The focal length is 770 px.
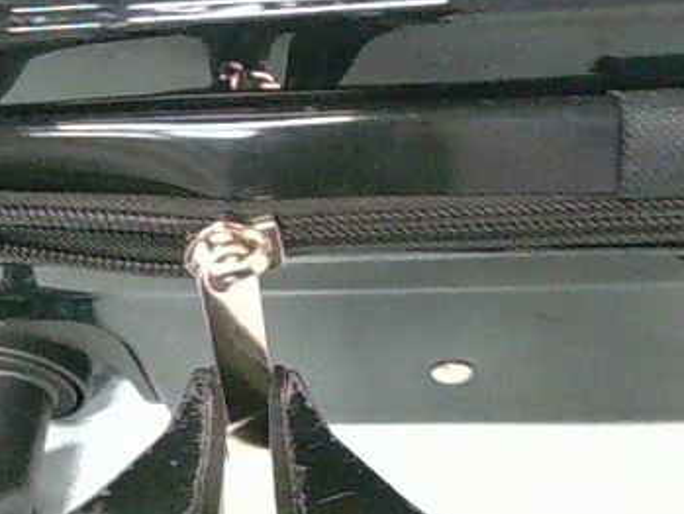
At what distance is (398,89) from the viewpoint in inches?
4.70

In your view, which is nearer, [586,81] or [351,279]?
[586,81]

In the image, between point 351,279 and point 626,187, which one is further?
point 351,279

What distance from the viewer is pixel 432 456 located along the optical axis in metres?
0.22

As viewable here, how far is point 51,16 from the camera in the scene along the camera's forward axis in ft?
0.36

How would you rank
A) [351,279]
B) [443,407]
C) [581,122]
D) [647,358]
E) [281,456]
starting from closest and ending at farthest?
[281,456]
[581,122]
[351,279]
[647,358]
[443,407]

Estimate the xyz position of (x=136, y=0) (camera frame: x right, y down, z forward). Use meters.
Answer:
(-0.029, -0.036, 0.109)

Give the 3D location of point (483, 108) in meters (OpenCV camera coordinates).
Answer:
(0.021, -0.022, 0.119)

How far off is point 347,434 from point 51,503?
90 mm

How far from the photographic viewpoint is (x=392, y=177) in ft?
0.41

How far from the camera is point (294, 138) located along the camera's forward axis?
0.396ft

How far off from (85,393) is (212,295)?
0.368 ft

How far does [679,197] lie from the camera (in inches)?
4.97

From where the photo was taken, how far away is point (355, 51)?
0.377 feet

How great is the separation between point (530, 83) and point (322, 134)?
0.103 ft

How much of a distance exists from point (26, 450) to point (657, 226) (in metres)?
0.16

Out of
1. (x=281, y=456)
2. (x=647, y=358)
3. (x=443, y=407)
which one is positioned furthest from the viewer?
(x=443, y=407)

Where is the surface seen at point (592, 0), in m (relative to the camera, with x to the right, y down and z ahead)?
(0.034, -0.035, 0.110)

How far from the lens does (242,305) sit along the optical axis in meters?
0.13

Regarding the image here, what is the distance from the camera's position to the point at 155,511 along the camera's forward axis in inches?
3.10

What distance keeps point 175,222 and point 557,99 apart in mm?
65

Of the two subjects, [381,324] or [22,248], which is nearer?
[22,248]

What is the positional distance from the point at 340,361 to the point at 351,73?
8.9cm
